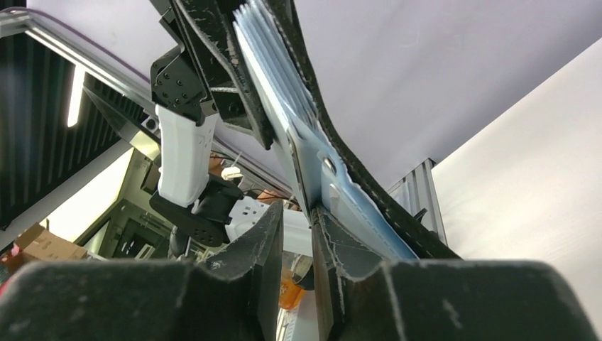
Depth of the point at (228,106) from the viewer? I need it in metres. Around 0.194 m
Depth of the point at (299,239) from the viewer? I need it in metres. Around 0.431 m
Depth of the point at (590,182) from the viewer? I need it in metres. Around 0.353 m
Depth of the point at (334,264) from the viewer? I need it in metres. Around 0.074 m
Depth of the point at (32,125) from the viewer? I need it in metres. Around 2.687 m
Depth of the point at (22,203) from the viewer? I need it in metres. Around 3.161 m
